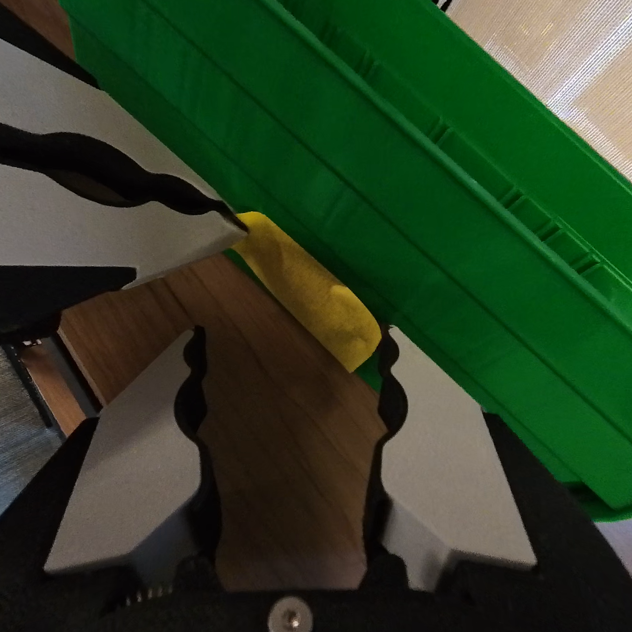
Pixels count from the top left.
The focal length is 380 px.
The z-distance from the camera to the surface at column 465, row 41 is 19 cm.
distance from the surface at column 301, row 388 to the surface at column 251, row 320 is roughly 4 cm
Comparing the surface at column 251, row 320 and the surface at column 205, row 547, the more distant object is the surface at column 251, row 320.
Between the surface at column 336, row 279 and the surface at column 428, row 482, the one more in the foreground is the surface at column 428, row 482.
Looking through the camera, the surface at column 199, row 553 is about 7 cm away.
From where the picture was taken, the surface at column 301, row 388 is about 17 cm away.
